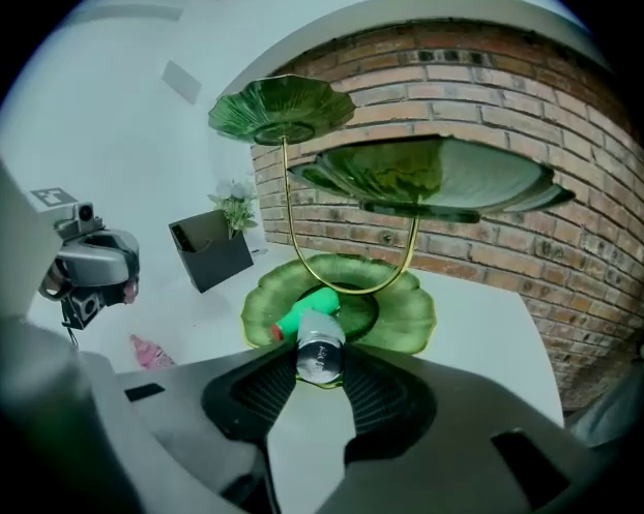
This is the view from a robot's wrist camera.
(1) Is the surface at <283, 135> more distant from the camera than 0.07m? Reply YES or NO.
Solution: YES.
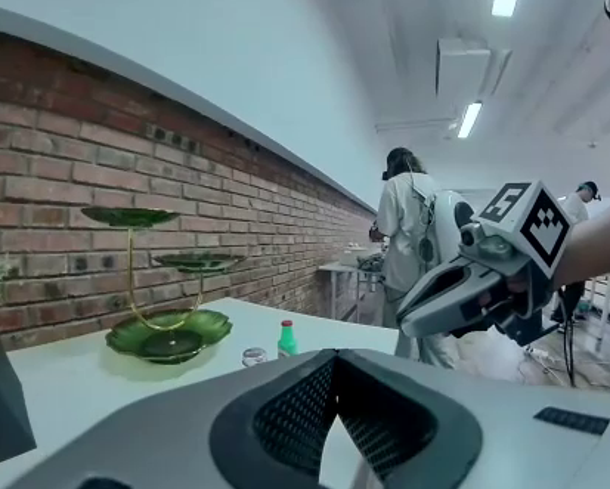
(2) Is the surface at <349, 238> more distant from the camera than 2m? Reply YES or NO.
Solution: YES.
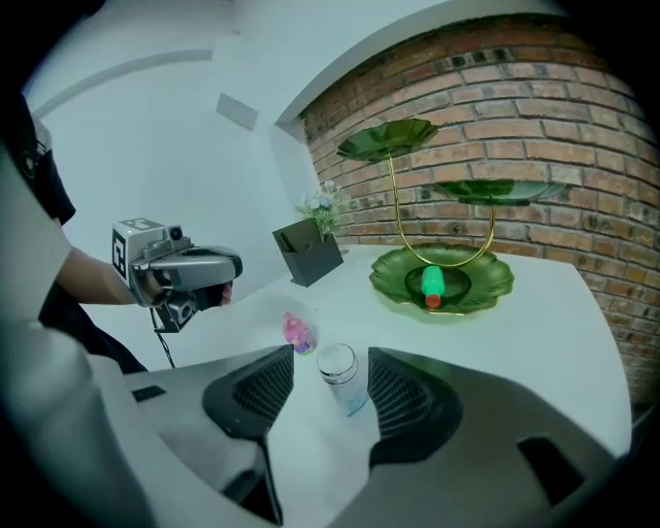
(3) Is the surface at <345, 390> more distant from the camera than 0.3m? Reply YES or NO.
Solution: NO.
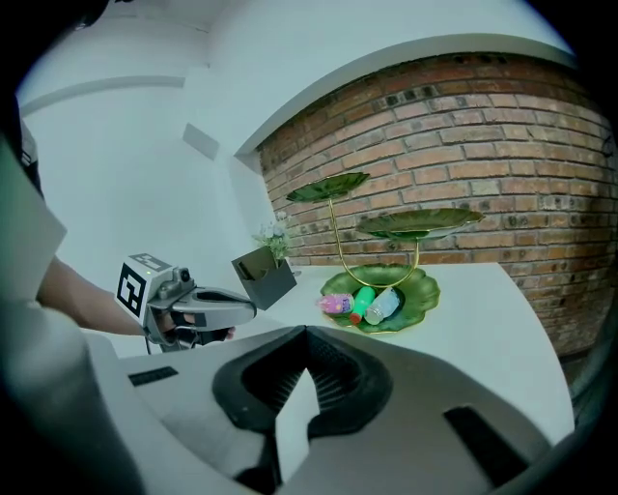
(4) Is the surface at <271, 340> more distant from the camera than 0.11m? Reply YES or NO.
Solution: NO.
